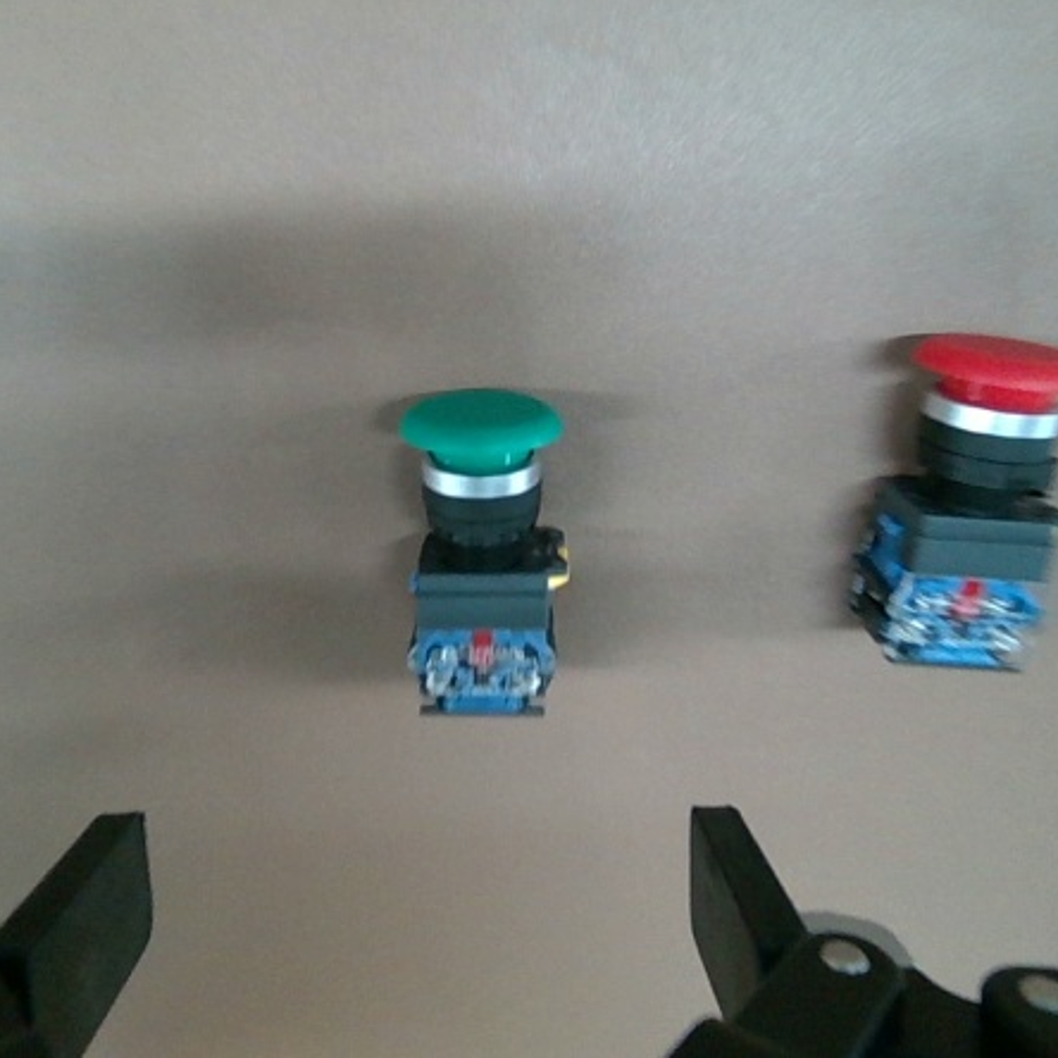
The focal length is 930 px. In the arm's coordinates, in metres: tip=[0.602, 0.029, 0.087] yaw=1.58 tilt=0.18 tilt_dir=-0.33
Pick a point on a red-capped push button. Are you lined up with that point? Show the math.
Red-capped push button: at (975, 499)
Where the gripper would land: (448, 659)
Error right in the image: about 0.123 m
Error up in the image: about 0.040 m
Image right, in the arm's axes = (cos(yaw), sin(yaw)) = (cos(1.58), sin(1.58)) = (-0.009, 1.000)
Image up, in the arm's axes = (-sin(yaw), cos(yaw)) = (-1.000, -0.009)
Move = error right * image right + error up * image up = 0.123 * (-0.009, 1.000) + 0.040 * (-1.000, -0.009) = (-0.041, 0.123) m
Goal = tip + move = (0.602, 0.029) + (-0.041, 0.123) = (0.561, 0.152) m
Distance to move = sqrt((-0.041)^2 + 0.123^2) = 0.130 m
Lined up (within 0.02 m)? 0.130 >= 0.02, so no
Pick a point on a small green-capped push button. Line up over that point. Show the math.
Small green-capped push button: at (480, 554)
Where the gripper would land: (448, 659)
Error right in the image: about 0.008 m
Error up in the image: about 0.027 m
Image right, in the arm's axes = (cos(yaw), sin(yaw)) = (cos(1.58), sin(1.58)) = (-0.009, 1.000)
Image up, in the arm's axes = (-sin(yaw), cos(yaw)) = (-1.000, -0.009)
Move = error right * image right + error up * image up = 0.008 * (-0.009, 1.000) + 0.027 * (-1.000, -0.009) = (-0.027, 0.008) m
Goal = tip + move = (0.602, 0.029) + (-0.027, 0.008) = (0.575, 0.037) m
Distance to move = sqrt((-0.027)^2 + 0.008^2) = 0.028 m
Lined up already (within 0.02 m)? 0.028 >= 0.02, so no
